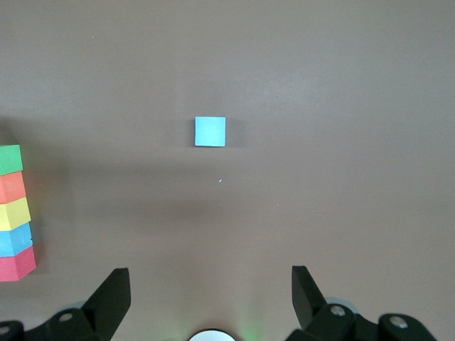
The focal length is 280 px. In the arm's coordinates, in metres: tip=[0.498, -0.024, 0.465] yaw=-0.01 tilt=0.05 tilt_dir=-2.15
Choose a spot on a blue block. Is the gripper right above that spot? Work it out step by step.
Blue block: pixel (211, 131)
Spot straight below the gripper: (228, 164)
Gap right in the image ≈ -0.032 m
Gap up in the image ≈ 0.077 m
Image right, in the arm's axes = (cos(yaw), sin(yaw)) = (cos(-0.01), sin(-0.01)) = (1.000, -0.010)
Image up, in the arm's axes = (-sin(yaw), cos(yaw)) = (0.010, 1.000)
Move = gap right × image right + gap up × image up = -0.032 × (1.000, -0.010) + 0.077 × (0.010, 1.000) = (-0.031, 0.077) m
Goal = tip + move = (0.498, -0.024) + (-0.031, 0.077) = (0.467, 0.053) m
Length of the move = √((-0.031)² + 0.077²) = 0.083 m
Lined up (within 0.02 m)? 0.083 ≥ 0.02, so no
